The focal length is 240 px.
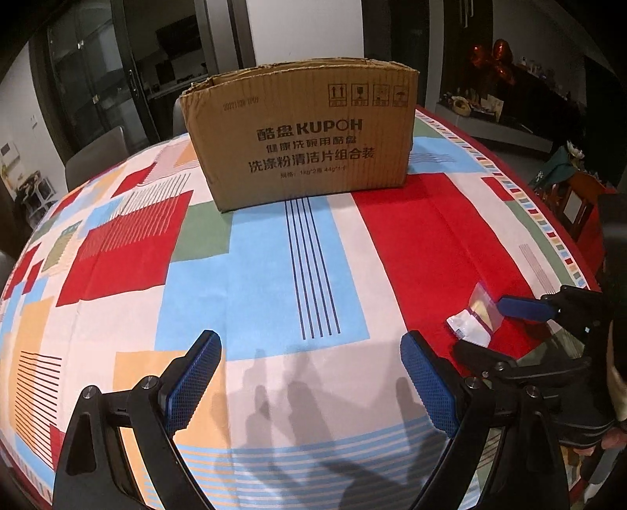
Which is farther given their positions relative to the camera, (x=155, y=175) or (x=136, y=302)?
(x=155, y=175)

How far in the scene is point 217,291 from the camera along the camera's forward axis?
20.8 centimetres

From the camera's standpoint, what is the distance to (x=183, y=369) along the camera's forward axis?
78mm

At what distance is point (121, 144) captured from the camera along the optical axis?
0.528 m

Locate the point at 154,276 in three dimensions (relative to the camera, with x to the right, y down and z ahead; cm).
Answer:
(-17.3, 1.0, 22.6)

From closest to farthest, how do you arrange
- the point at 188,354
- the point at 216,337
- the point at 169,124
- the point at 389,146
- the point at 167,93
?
the point at 188,354, the point at 216,337, the point at 389,146, the point at 167,93, the point at 169,124

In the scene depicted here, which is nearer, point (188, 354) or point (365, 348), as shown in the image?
point (188, 354)

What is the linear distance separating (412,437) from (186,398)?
0.464ft

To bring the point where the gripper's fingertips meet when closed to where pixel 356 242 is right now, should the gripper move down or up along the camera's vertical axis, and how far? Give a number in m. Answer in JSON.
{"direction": "up", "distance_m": 0.059}

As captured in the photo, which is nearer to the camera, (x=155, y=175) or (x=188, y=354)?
(x=188, y=354)

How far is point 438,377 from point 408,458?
9.7cm

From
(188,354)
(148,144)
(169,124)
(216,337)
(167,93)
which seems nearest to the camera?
(188,354)

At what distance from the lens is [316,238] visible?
0.237 metres

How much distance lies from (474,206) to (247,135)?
283 millimetres

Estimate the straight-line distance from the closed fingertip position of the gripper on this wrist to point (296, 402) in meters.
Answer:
0.061

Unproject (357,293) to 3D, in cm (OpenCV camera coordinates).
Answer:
(3.9, 2.2, 19.6)

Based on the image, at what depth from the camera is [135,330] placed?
0.186 m

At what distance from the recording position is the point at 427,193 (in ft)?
0.893

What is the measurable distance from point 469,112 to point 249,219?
233.0 centimetres

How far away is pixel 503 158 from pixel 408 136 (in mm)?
2732

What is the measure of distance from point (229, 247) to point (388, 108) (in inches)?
8.56

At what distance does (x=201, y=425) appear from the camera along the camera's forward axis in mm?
136

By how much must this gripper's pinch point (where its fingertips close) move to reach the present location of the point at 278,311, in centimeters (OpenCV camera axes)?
(-2.6, 0.1, 6.1)

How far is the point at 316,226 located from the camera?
24.7 centimetres

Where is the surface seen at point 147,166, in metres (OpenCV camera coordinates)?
(-0.383, -0.235, 0.436)

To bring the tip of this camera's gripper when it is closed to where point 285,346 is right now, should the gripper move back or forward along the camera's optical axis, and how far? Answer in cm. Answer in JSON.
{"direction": "forward", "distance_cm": 4.3}

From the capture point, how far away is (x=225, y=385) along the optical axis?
0.156 m
